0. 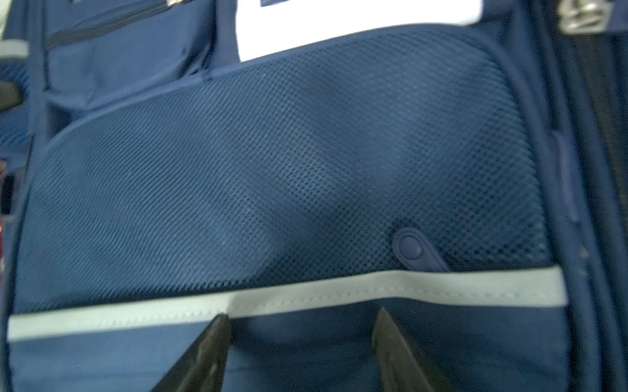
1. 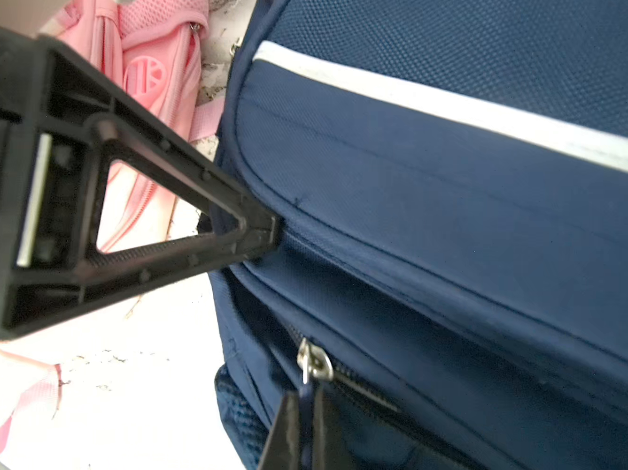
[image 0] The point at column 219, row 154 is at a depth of 11 centimeters.
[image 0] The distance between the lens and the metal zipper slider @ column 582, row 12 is 8 centimeters.
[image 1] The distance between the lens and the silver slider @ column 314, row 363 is 10 centimeters.
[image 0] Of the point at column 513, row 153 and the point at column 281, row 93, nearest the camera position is the point at column 513, row 153.
